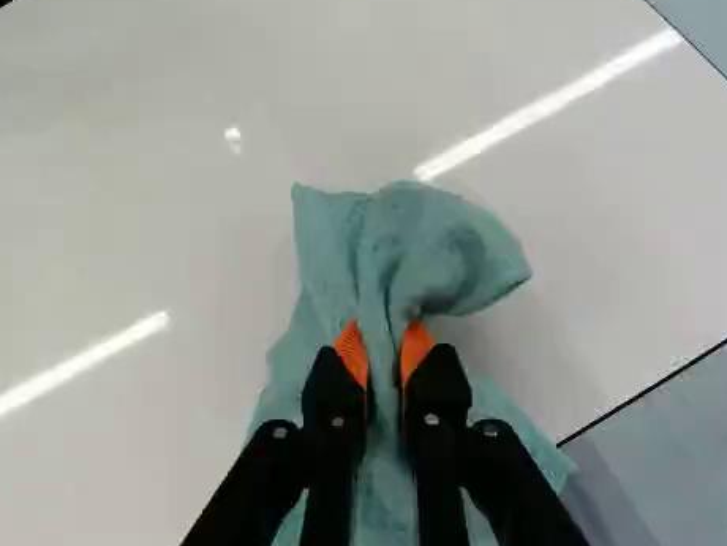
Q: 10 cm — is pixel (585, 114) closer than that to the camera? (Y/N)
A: N
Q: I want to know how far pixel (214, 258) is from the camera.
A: 28.3 cm
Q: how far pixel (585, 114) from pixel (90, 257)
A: 38.8 cm
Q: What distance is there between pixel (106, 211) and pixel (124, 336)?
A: 10.4 cm
